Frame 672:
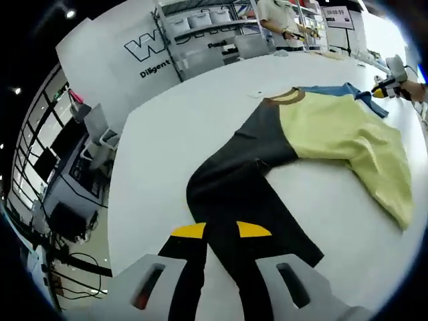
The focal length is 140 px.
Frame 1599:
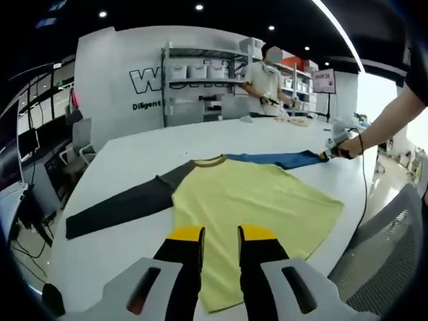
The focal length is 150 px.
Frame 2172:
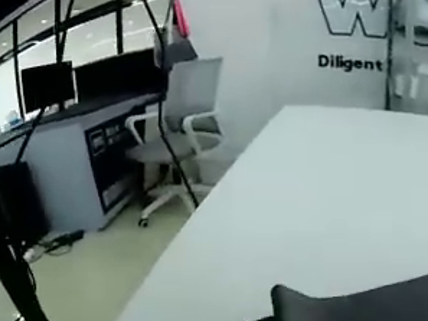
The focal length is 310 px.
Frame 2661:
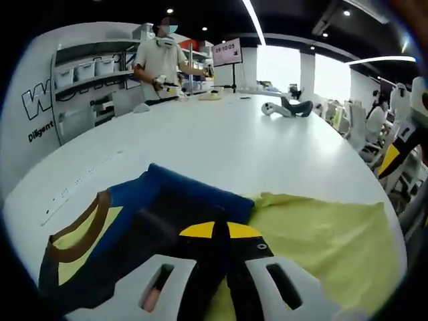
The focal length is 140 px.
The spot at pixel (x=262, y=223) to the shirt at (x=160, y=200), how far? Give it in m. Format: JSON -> {"result_m": 0.112}
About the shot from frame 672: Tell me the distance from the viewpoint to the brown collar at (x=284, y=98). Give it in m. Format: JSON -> {"result_m": 0.303}
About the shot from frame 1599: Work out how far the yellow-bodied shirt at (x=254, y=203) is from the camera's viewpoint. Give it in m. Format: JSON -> {"result_m": 0.307}
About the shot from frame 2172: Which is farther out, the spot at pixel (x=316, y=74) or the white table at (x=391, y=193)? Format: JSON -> {"result": "spot at pixel (x=316, y=74)"}
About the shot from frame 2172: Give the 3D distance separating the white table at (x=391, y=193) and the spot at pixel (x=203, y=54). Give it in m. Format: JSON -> {"result_m": 2.344}
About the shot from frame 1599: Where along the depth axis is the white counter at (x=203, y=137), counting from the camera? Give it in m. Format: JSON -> {"result_m": 0.789}
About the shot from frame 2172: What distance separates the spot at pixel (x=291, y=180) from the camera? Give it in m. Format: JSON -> {"result_m": 0.335}
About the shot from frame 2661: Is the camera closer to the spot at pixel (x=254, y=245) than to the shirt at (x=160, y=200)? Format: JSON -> {"result": true}
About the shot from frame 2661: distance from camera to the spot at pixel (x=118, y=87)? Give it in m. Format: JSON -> {"result_m": 1.882}
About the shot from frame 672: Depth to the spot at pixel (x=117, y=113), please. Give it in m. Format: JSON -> {"result_m": 1.846}
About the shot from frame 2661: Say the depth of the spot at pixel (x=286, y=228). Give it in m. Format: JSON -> {"result_m": 0.118}
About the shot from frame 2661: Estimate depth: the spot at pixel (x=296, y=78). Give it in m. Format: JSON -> {"result_m": 4.067}
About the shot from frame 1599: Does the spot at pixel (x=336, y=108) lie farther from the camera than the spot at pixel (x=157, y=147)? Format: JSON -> {"result": true}
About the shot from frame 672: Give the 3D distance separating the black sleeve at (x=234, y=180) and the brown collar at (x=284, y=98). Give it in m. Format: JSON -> {"result_m": 0.269}
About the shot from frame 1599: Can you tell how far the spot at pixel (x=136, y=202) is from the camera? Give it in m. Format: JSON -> {"result_m": 0.314}
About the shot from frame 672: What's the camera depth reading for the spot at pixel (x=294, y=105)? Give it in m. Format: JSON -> {"result_m": 0.273}
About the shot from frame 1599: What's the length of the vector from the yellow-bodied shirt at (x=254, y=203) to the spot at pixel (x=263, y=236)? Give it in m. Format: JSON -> {"result_m": 0.231}
